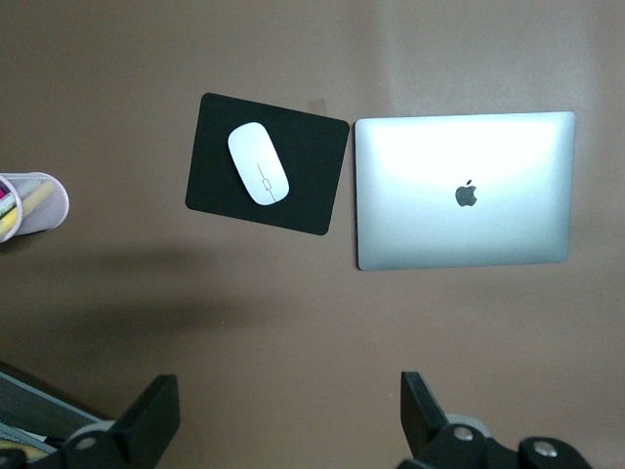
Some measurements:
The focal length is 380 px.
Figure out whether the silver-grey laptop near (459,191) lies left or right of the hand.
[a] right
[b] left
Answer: a
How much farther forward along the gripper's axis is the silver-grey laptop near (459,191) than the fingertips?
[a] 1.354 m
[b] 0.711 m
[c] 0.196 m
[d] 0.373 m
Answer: d
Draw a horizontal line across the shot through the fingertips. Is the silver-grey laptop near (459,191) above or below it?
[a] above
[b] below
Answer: a
